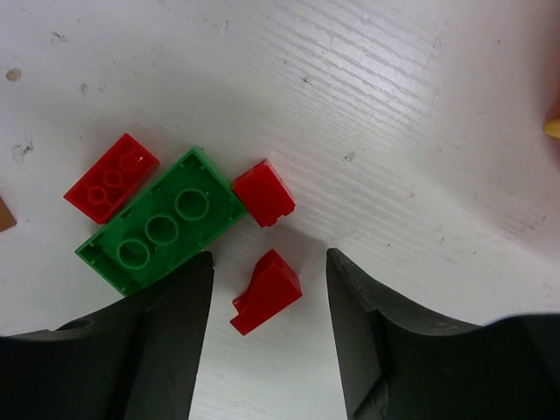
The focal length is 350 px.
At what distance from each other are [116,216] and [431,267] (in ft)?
0.452

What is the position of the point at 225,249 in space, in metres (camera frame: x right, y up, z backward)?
(-0.025, -0.016, -0.151)

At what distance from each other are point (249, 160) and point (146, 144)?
0.041m

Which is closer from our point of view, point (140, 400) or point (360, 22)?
point (140, 400)

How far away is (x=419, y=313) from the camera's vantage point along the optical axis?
0.260 ft

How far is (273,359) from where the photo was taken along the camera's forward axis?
6.73 inches

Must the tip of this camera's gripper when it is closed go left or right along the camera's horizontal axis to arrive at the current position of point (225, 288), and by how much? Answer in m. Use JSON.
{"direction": "left", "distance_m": 0.020}

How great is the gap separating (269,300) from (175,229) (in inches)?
1.88

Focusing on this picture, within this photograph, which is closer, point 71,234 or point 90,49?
point 90,49

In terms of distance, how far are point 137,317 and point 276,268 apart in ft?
0.222

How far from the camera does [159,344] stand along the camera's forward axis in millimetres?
86

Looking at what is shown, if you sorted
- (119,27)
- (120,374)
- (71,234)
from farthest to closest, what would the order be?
(71,234) > (119,27) > (120,374)

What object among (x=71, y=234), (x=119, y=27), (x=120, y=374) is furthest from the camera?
(x=71, y=234)

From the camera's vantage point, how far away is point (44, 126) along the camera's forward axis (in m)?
0.131

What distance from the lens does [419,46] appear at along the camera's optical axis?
0.130 metres

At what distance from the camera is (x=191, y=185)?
5.13 inches

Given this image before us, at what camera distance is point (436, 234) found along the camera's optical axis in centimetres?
15.5

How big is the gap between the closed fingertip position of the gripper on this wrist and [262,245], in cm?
0.6

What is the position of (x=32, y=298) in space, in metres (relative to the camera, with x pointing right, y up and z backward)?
(-0.111, -0.038, -0.153)

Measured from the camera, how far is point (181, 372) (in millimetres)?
104

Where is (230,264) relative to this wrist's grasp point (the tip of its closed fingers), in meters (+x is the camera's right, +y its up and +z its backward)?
(-0.017, -0.004, -0.004)

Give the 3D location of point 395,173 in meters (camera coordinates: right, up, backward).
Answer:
(0.048, 0.016, -0.145)

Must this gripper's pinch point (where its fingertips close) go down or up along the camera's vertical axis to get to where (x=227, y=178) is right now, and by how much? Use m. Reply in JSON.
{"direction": "up", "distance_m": 0.033}

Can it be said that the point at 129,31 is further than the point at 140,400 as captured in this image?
Yes

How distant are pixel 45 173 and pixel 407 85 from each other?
147mm

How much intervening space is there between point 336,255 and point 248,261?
0.041 metres

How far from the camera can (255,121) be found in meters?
0.135
